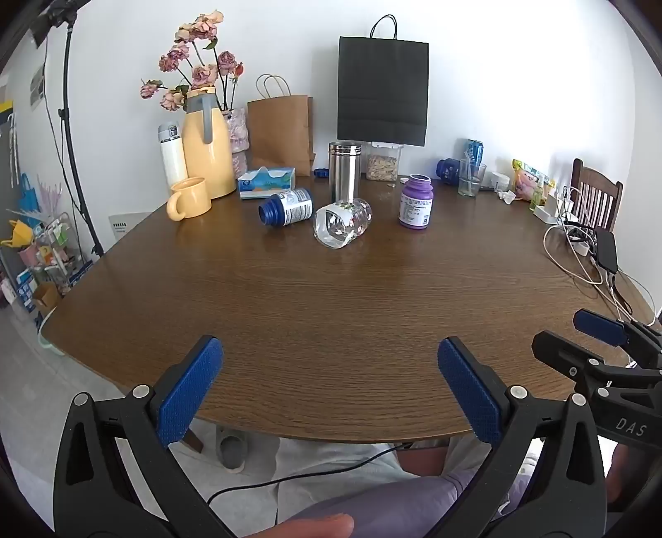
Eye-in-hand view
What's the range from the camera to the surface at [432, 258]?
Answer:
About 15.9in
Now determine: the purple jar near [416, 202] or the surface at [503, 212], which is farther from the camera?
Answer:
The surface at [503, 212]
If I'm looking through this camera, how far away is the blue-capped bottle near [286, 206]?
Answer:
About 18.1in
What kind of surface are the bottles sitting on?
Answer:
They are on a brown wooden-looking table with rounded edges.
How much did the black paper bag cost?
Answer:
Can't tell from the photo.
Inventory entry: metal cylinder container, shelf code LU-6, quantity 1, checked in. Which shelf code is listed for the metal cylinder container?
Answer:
LU-6
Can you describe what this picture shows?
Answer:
A pair of black gripper arms with blue pads reaches toward a table holding bottles, a mug, a pitcher of flowers and paper bags, with a person's legs visible below.
